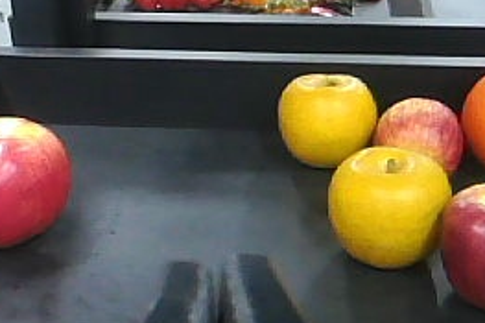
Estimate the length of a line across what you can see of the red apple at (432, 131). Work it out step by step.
Real size: about 6.8 cm
Edge pixels: (383, 113), (464, 144)
Apparent size = sqrt((464 - 383)^2 + (144 - 113)^2) = 87 px
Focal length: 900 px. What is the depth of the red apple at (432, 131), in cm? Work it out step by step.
Distance = focal length * real size / apparent size = 900 * 6.8 / 87 = 70.3 cm
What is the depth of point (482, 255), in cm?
55.4
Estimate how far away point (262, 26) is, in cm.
92.0
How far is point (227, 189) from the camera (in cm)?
74.7
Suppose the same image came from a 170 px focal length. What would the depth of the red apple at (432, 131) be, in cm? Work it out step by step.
Distance = focal length * real size / apparent size = 170 * 6.8 / 87 = 13.3 cm
